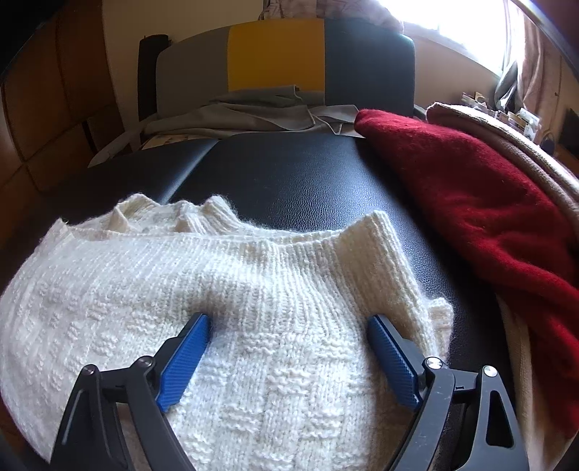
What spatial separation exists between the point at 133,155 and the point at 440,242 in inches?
22.59

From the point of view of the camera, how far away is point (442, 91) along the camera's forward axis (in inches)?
28.59

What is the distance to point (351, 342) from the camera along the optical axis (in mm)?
99

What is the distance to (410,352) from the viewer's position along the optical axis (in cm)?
7.3

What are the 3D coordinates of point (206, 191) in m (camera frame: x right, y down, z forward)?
(-0.097, -0.072, 0.241)

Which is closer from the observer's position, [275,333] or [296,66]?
[275,333]

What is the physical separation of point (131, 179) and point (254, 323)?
1.158ft

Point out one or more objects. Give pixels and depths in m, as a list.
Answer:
- black worktop (308,181): 0.244 m

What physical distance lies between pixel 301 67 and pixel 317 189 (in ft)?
2.382

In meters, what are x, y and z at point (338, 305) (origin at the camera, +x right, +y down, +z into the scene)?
(0.026, 0.027, 0.113)

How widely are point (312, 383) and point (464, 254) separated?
6.49 inches

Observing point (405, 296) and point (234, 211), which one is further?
point (234, 211)

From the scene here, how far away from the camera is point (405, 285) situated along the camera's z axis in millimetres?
102

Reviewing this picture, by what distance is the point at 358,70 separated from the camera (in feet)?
1.948

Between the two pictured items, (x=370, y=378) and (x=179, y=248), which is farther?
(x=179, y=248)

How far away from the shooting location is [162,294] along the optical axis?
4.40 inches

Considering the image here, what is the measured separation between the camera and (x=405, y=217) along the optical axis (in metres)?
0.201

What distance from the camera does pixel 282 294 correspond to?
113 millimetres
